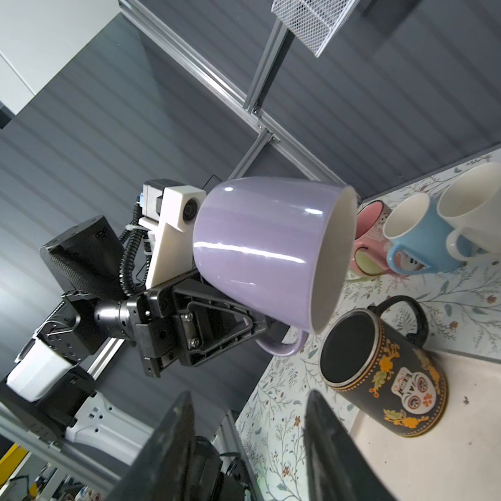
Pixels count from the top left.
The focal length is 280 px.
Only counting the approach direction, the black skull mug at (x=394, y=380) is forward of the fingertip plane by 14.9 cm.
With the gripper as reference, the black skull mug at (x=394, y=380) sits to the right.
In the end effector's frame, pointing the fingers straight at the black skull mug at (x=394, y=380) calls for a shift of 16.2 cm right and 17.7 cm down.
